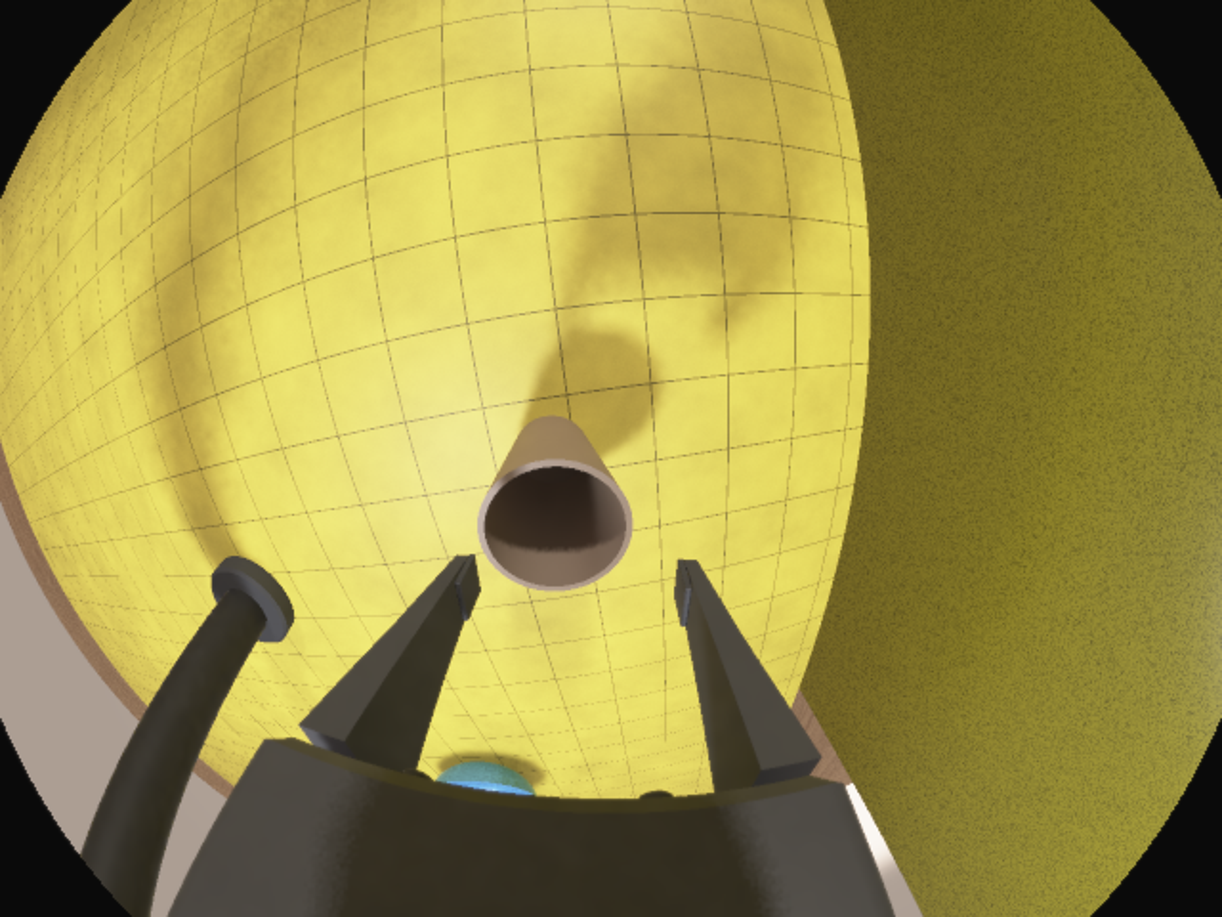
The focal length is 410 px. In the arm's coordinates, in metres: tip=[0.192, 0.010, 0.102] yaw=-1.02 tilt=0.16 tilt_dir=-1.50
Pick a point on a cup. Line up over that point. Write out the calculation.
Cup: at (554, 511)
Going straight down, the gripper lands at: (560, 438)
Offset right in the image ≈ -0.006 m
Offset up in the image ≈ -0.034 m
Image right, in the arm's axes = (cos(yaw), sin(yaw)) = (cos(-1.02), sin(-1.02)) = (0.523, -0.852)
Image up, in the arm's axes = (-sin(yaw), cos(yaw)) = (0.852, 0.523)
Move = offset right × image right + offset up × image up = -0.006 × (0.523, -0.852) + (-0.034) × (0.852, 0.523) = (-0.032, -0.013) m
New position = tip + move = (0.192, 0.010) + (-0.032, -0.013) = (0.160, -0.003) m
Distance to move = √((-0.032)² + (-0.013)²) = 0.035 m
Lined up before the move (within 0.02 m)? 0.035 ≥ 0.02, so no
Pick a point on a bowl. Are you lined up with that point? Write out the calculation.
Bowl: at (487, 774)
Going straight down, the gripper lands at: (560, 438)
Offset right in the image ≈ -0.109 m
Offset up in the image ≈ -0.382 m
Image right, in the arm's axes = (cos(yaw), sin(yaw)) = (cos(-1.02), sin(-1.02)) = (0.523, -0.852)
Image up, in the arm's axes = (-sin(yaw), cos(yaw)) = (0.852, 0.523)
Move = offset right × image right + offset up × image up = -0.109 × (0.523, -0.852) + (-0.382) × (0.852, 0.523) = (-0.382, -0.107) m
New position = tip + move = (0.192, 0.010) + (-0.382, -0.107) = (-0.190, -0.097) m
Distance to move = √((-0.382)² + (-0.107)²) = 0.397 m
Lined up (within 0.02 m)? 0.397 ≥ 0.02, so no
